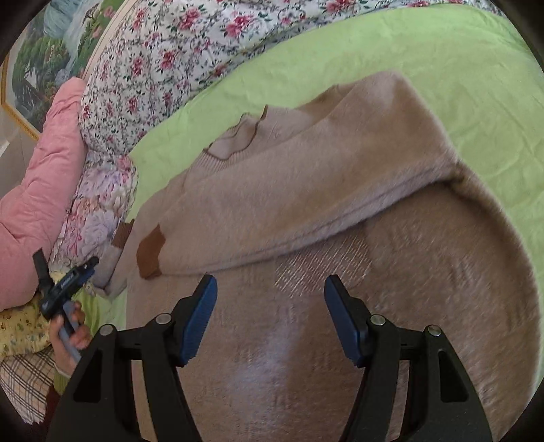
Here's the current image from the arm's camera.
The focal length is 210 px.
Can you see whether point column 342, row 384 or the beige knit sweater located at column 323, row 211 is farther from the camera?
The beige knit sweater located at column 323, row 211

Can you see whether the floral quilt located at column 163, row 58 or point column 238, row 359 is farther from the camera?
The floral quilt located at column 163, row 58

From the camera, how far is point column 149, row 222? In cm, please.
34.8 centimetres

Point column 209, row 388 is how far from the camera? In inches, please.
5.4 inches

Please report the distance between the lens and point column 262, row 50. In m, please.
0.295 metres

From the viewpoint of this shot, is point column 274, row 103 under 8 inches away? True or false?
False

